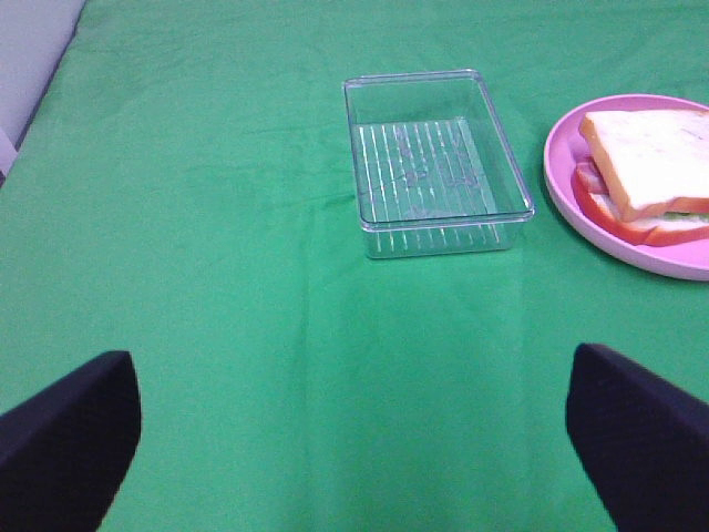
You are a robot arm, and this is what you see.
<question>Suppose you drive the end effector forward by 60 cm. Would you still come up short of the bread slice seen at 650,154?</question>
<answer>no</answer>
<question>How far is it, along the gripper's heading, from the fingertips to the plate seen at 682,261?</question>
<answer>Something like 0.296 m.</answer>
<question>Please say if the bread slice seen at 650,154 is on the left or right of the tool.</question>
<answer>The bread slice seen at 650,154? right.</answer>
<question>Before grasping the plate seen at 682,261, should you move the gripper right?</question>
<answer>yes</answer>
